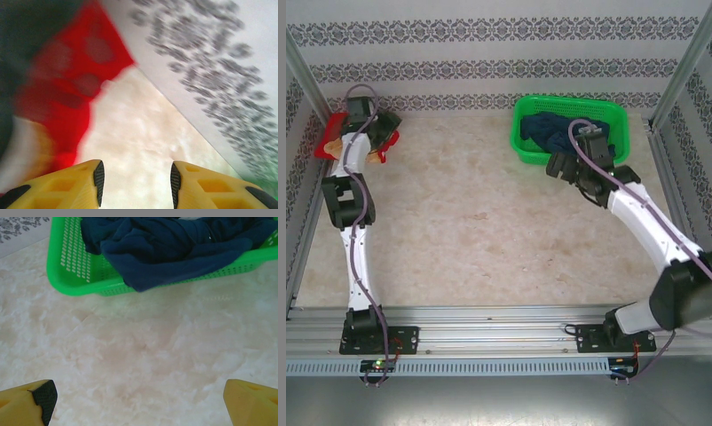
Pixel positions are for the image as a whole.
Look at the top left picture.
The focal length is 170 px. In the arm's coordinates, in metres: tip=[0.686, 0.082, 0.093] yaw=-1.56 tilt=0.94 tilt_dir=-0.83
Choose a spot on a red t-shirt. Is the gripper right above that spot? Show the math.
Red t-shirt: pixel (65, 82)
Going straight down, the gripper lands at: (80, 153)
Error right in the image ≈ -0.028 m
Error up in the image ≈ 0.048 m
Image right, in the arm's axes = (cos(yaw), sin(yaw)) = (cos(-1.56), sin(-1.56)) = (0.011, -1.000)
Image up, in the arm's axes = (-sin(yaw), cos(yaw)) = (1.000, 0.011)
Move = error right × image right + error up × image up = -0.028 × (0.011, -1.000) + 0.048 × (1.000, 0.011) = (0.048, 0.029) m
New position = tip + move = (0.686, 0.082) + (0.048, 0.029) = (0.734, 0.111) m
Distance to move = √(0.048² + 0.029²) = 0.056 m
Lined up (within 0.02 m)? 0.056 ≥ 0.02, so no
